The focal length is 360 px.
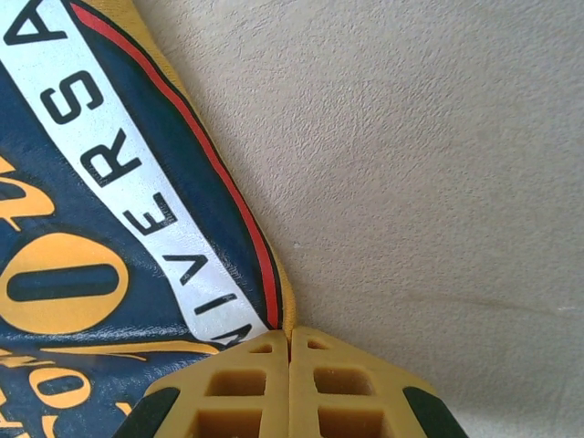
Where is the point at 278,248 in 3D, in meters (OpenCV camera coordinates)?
(-0.003, 0.008, 0.091)

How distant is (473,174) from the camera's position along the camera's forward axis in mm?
71

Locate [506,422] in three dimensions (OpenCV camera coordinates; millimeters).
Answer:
(50, 47, 81)

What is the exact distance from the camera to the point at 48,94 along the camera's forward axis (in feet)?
0.290

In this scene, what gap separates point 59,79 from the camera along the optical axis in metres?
0.087

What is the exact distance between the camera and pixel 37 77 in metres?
0.088

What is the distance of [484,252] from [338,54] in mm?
51

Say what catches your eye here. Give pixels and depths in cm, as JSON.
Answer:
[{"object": "printed panel", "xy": [109, 228], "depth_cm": 9.5}]

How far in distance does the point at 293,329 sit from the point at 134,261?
0.046 m

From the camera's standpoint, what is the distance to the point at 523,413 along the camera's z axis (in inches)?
3.13

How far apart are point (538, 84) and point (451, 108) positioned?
0.048 ft

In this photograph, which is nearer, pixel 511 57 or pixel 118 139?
pixel 511 57

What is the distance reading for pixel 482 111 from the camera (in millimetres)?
68

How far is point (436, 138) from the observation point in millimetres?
72

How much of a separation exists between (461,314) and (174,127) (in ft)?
0.257

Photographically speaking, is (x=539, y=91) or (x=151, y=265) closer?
(x=539, y=91)

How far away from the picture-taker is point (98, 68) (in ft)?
0.278

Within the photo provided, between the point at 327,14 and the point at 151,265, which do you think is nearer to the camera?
the point at 327,14
